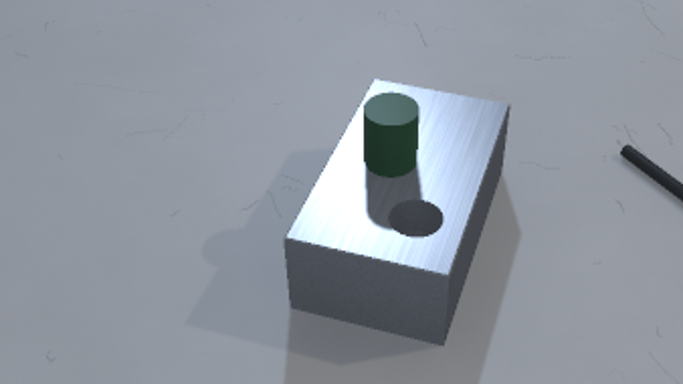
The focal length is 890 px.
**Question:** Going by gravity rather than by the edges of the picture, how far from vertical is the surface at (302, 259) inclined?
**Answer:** 0°

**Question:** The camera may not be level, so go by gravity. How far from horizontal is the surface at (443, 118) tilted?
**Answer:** 0°

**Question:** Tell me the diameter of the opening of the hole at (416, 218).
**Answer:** 1.5 cm

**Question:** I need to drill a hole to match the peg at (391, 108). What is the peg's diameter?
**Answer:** 1.6 cm

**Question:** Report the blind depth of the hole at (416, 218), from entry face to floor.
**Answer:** 1.2 cm

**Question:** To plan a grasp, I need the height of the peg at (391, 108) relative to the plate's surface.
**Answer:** 1.9 cm

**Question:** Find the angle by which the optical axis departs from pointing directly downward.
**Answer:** 48°

